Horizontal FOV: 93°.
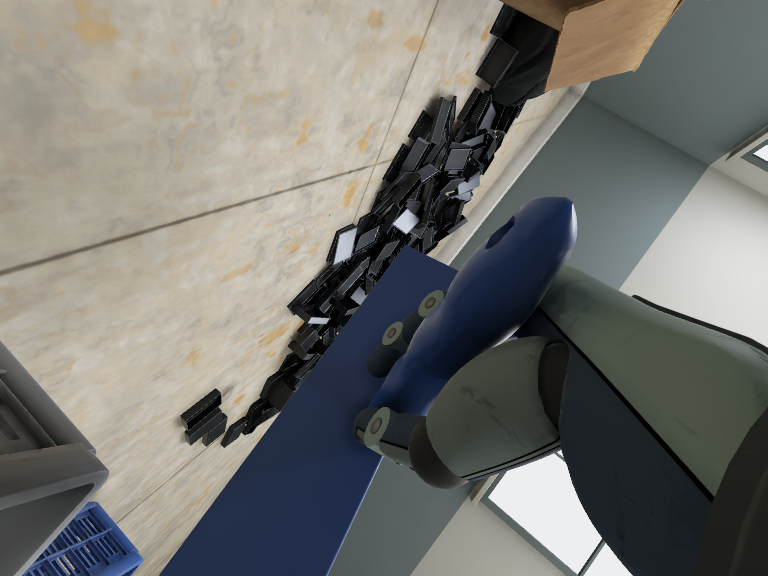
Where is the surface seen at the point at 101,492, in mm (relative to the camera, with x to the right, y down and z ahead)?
(-594, 430, 767)

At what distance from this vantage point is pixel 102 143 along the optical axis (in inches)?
13.75

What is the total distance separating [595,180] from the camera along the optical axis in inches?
92.89

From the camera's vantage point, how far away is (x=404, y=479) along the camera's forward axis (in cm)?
212.6

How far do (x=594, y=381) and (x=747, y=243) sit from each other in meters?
3.018

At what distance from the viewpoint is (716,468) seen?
0.150 ft

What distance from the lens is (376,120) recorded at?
726 millimetres

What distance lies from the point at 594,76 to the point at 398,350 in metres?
0.791

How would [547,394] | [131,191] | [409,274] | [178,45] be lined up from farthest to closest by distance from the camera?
[131,191] → [178,45] → [409,274] → [547,394]

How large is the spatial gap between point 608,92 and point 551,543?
271.8 cm

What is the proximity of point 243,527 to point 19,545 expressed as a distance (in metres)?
0.211

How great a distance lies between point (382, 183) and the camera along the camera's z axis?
0.944 meters

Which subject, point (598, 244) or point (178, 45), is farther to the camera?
point (598, 244)

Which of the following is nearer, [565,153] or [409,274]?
[409,274]

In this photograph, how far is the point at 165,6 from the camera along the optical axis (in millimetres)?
321

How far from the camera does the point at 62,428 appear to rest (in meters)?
0.233

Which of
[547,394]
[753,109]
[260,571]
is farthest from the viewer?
[753,109]

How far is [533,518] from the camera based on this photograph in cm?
200.6

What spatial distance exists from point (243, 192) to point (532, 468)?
217.2cm

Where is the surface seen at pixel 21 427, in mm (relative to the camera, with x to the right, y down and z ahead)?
(-219, 84, 220)

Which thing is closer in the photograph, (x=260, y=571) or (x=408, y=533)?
(x=260, y=571)

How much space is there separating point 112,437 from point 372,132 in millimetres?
764

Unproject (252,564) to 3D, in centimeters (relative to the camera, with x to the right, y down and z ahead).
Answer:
(-4.4, 9.3, 12.2)
